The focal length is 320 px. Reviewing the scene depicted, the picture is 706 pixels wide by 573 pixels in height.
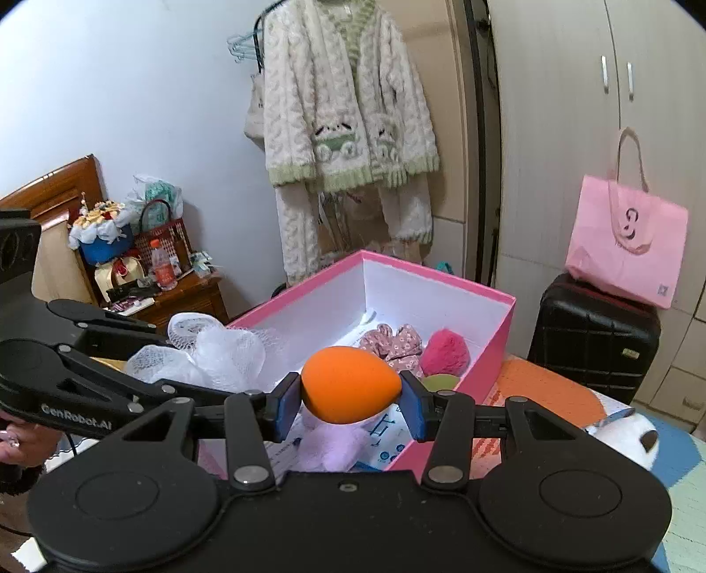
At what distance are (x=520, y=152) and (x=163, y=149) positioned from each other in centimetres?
126.2

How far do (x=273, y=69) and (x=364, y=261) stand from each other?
0.653 metres

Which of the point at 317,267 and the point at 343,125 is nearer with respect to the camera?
the point at 343,125

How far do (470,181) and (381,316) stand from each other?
83.3 cm

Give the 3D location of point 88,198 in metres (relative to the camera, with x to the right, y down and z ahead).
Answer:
(-0.954, -0.401, 0.882)

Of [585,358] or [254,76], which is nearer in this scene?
[585,358]

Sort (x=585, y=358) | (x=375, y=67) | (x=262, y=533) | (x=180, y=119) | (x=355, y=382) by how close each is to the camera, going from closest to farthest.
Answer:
(x=262, y=533), (x=355, y=382), (x=585, y=358), (x=375, y=67), (x=180, y=119)

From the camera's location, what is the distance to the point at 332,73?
0.725 meters

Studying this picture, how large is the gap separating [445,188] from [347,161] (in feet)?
1.413

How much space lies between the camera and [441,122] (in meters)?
0.960

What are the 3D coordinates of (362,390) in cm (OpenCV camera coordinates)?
(0.6, 3.4, 13.1)

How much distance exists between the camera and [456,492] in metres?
0.051

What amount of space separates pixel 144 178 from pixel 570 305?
144.7 cm

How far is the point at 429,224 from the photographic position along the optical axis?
1190mm

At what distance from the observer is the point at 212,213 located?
129.6 cm

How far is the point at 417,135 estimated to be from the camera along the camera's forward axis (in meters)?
0.905

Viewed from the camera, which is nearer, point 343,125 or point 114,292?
point 343,125

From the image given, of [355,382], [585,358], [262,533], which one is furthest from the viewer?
[585,358]

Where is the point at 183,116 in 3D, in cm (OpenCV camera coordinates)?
(-65.7, -76.5, 103.9)

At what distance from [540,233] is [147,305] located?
1207 millimetres

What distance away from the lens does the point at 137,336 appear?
18.4 cm

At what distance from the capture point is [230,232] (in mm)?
1379

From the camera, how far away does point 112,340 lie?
0.554ft
